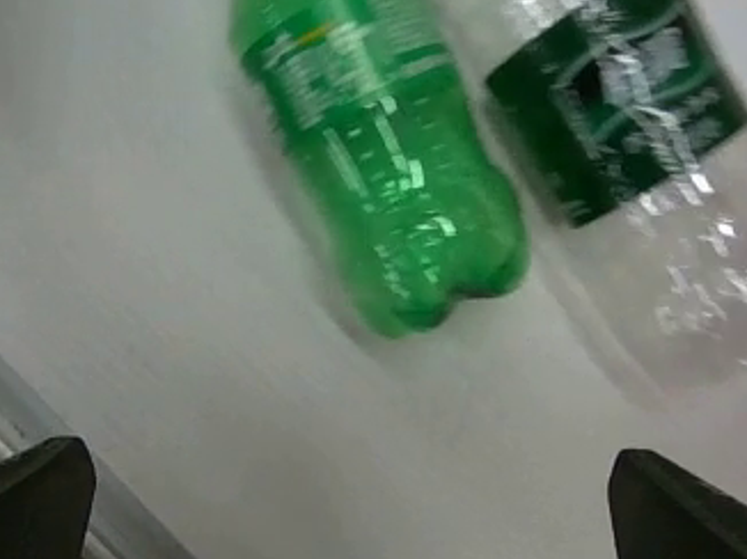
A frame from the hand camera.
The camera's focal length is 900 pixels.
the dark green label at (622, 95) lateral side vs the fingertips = right
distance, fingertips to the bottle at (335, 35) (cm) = 15.2
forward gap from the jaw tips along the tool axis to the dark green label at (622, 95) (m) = 0.135
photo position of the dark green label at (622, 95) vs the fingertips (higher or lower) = higher
